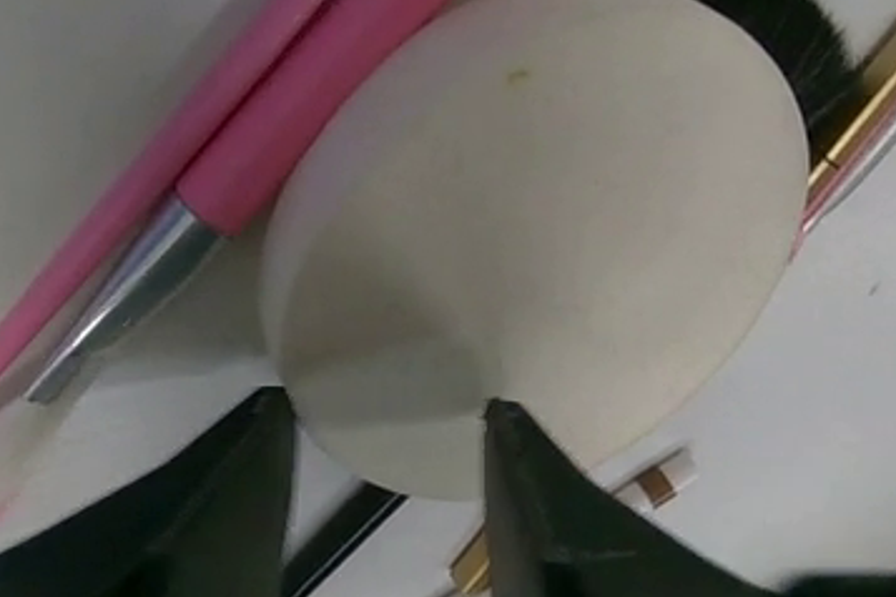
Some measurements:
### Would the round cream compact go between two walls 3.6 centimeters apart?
no

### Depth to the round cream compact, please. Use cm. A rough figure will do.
roughly 13 centimeters

